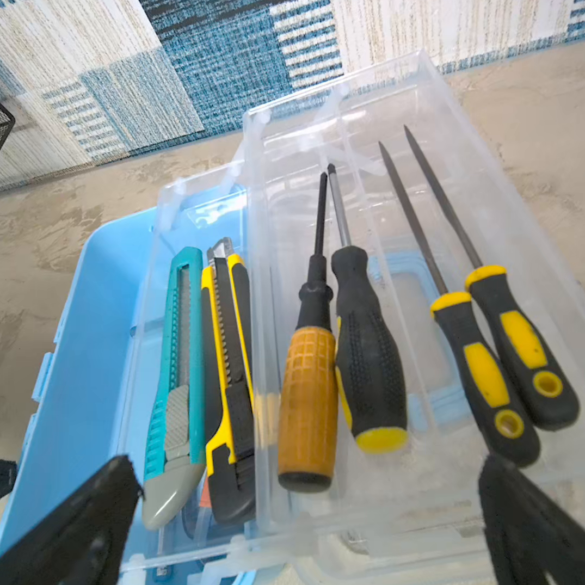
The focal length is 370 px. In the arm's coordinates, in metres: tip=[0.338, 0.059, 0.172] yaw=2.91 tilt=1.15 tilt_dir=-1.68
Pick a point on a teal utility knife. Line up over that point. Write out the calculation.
Teal utility knife: at (173, 441)
Going straight down, the gripper lands at: (336, 506)
Error right in the image ≈ -0.086 m
Error up in the image ≈ 0.034 m
Image right, in the arm's axes = (cos(yaw), sin(yaw)) = (cos(2.91), sin(2.91)) = (-0.973, 0.230)
Image up, in the arm's axes = (-sin(yaw), cos(yaw)) = (-0.230, -0.973)
Move = error right · image right + error up · image up = -0.086 · (-0.973, 0.230) + 0.034 · (-0.230, -0.973) = (0.076, -0.053) m
Goal = tip + move = (0.338, 0.059) + (0.076, -0.053) = (0.414, 0.006) m
Length of the move = √(0.076² + (-0.053)²) = 0.093 m
Lined up before moving (within 0.02 m)? 0.093 ≥ 0.02, so no
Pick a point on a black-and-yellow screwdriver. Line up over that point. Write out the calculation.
Black-and-yellow screwdriver: at (499, 413)
Going straight down, the gripper lands at: (336, 506)
Error right in the image ≈ 0.059 m
Error up in the image ≈ 0.022 m
Image right, in the arm's axes = (cos(yaw), sin(yaw)) = (cos(2.91), sin(2.91)) = (-0.973, 0.230)
Image up, in the arm's axes = (-sin(yaw), cos(yaw)) = (-0.230, -0.973)
Move = error right · image right + error up · image up = 0.059 · (-0.973, 0.230) + 0.022 · (-0.230, -0.973) = (-0.062, -0.008) m
Goal = tip + move = (0.338, 0.059) + (-0.062, -0.008) = (0.276, 0.051) m
Length of the move = √((-0.062)² + (-0.008)²) = 0.063 m
Lined up before moving (within 0.02 m)? 0.063 ≥ 0.02, so no
